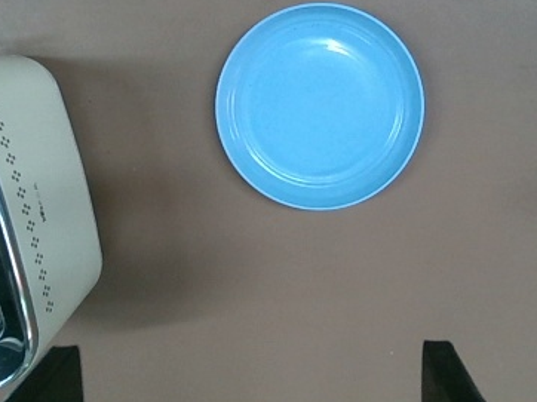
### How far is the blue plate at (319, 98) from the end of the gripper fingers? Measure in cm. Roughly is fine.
~41 cm

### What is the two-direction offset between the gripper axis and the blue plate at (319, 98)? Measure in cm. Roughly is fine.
4 cm to the right / 7 cm up

